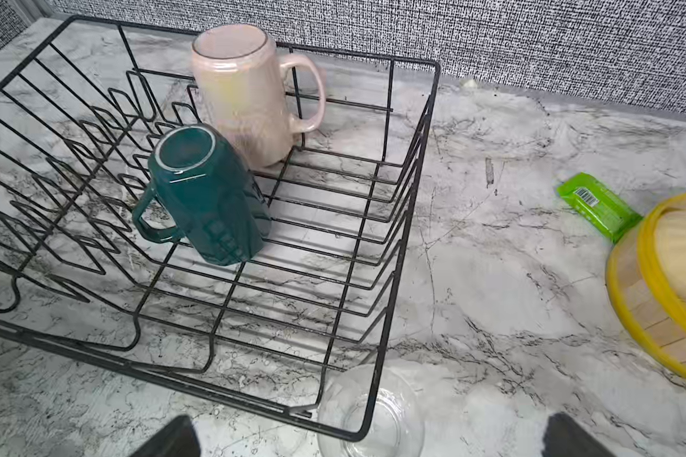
Question: Suppose a half-photo thumbnail must include the dark teal mug at pixel (206,197). Which half, left or right, should it show?
Answer: Left.

Question: Moving your eyes downward from the top of the picture, which do you hit first: the pale pink mug at pixel (244,98) or the dark teal mug at pixel (206,197)?
Answer: The pale pink mug.

